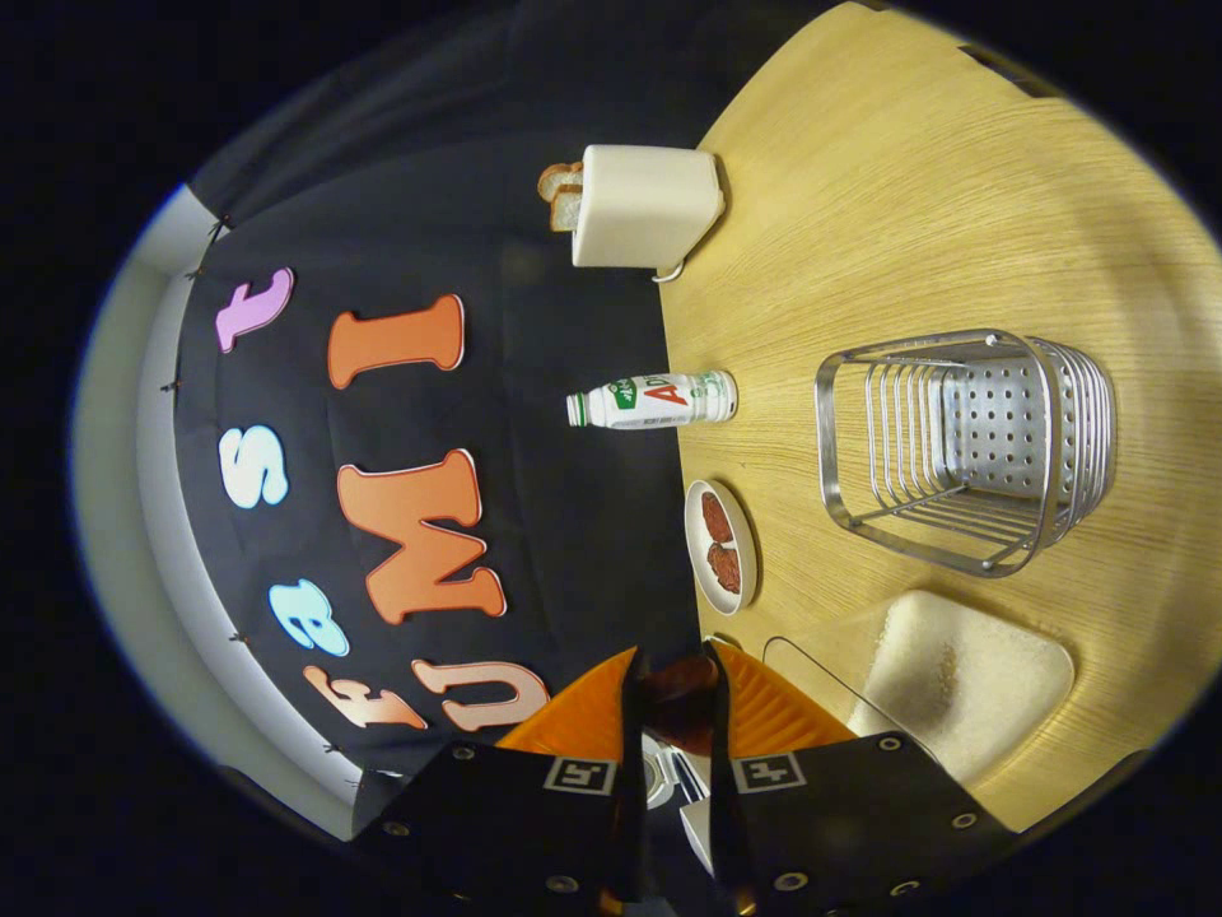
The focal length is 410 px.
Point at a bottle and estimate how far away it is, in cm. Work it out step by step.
Position in the image: (668, 399)
Edge pixels: (566, 407), (736, 394)
Size in the image = √((736 − 566)² + (407 − 394)²) = 170 px
Real size ≈ 17.4 cm
Distance from the camera = focal length × real size ÷ size in the image = 410 × 17.4 ÷ 170 = 42.0 cm
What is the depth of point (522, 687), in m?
0.770
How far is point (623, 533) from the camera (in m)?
0.795
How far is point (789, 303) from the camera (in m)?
0.297
